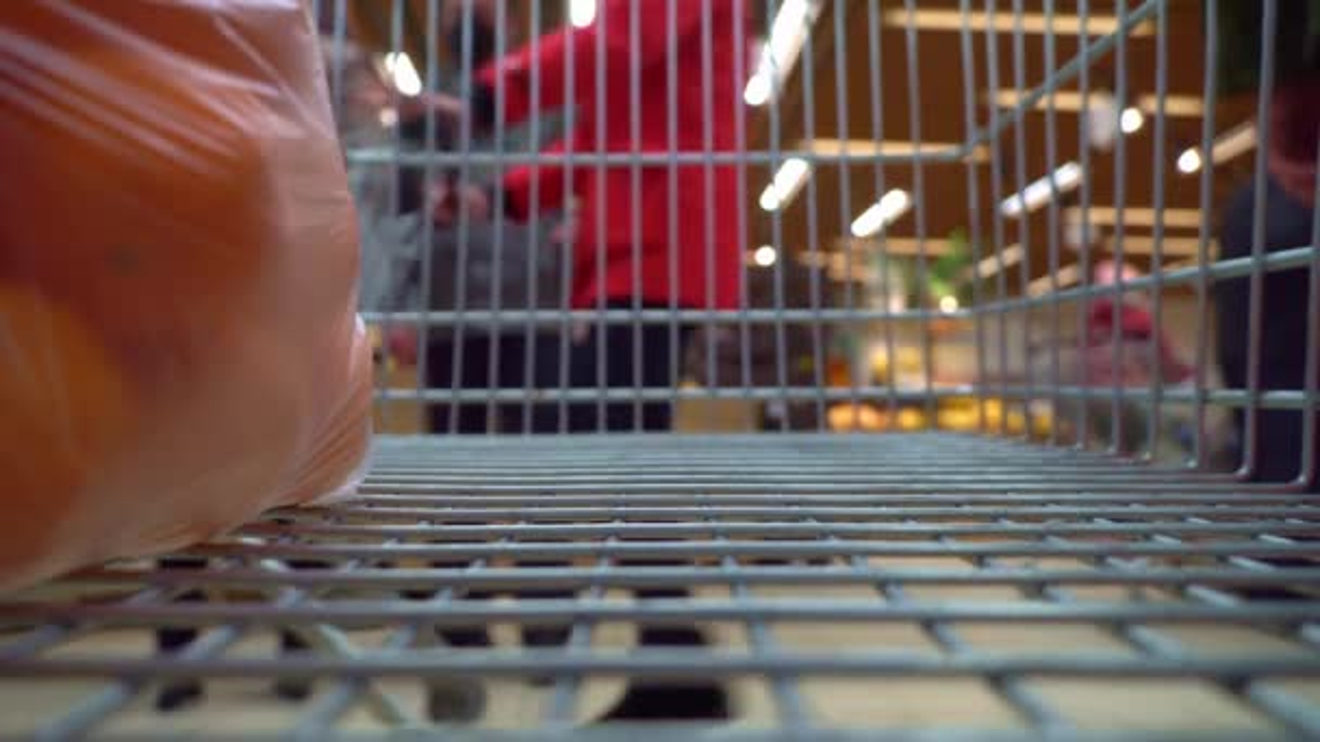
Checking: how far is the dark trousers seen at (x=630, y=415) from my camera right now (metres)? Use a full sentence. The range from the camera to the dark trousers seen at (x=630, y=415) is 2.943 metres.
